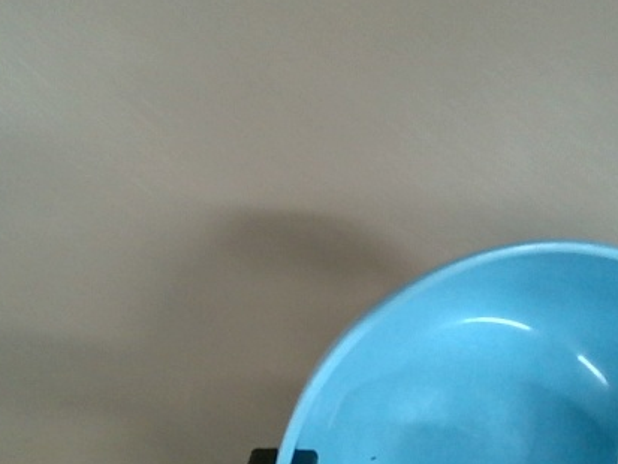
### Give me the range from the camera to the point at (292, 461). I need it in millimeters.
Approximately 147 millimeters.

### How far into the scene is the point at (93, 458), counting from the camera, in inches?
Approximately 9.5 inches.

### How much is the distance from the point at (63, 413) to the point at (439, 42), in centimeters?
Approximately 21.6 centimeters.

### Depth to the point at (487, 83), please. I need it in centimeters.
Approximately 24.0 centimeters.

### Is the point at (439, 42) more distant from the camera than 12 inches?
No.

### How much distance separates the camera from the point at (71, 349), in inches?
Approximately 9.2 inches.

